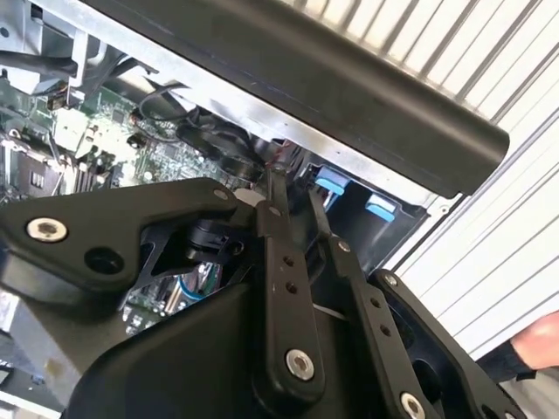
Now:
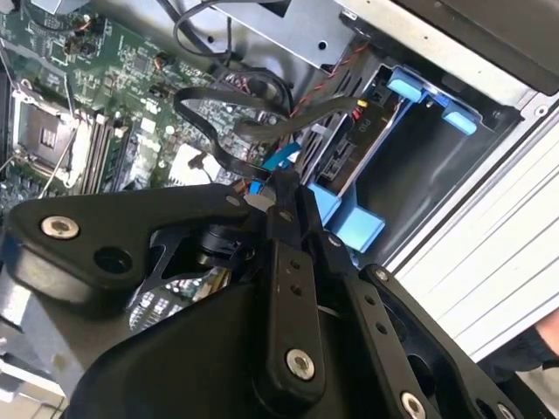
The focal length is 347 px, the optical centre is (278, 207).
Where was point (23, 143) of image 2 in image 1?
[14, 184]
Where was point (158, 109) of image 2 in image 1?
[137, 156]
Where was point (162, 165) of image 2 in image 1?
hidden
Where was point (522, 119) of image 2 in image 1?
[429, 215]
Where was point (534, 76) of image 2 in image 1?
[433, 184]
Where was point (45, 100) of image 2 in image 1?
[32, 149]
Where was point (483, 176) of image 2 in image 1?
[403, 257]
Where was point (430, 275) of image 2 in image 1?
hidden
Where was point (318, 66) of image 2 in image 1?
[269, 140]
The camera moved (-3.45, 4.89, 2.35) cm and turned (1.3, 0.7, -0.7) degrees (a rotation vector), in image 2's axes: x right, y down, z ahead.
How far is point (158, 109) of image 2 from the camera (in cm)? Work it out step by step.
Same point in image 1: (137, 156)
Lens distortion: small
Without the rotation = (137, 156) rotated by (-1.3, -0.7, 0.7) degrees = (133, 162)
Parallax in y = 162 - 109 = 53 px
Pixels from centre = 162 - 207 = -45 px
Depth = (focal length * move down - pixels from centre * move ahead) / parallax = (347 * 4.89 - (-45) * 2.35) / 53 = (1696.83 - (-105.75)) / 53 = 1802.58 / 53 = 34.0 cm
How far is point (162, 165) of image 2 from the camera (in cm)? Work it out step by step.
Same point in image 1: hidden, so can't triangulate
Depth: about 36.2 cm
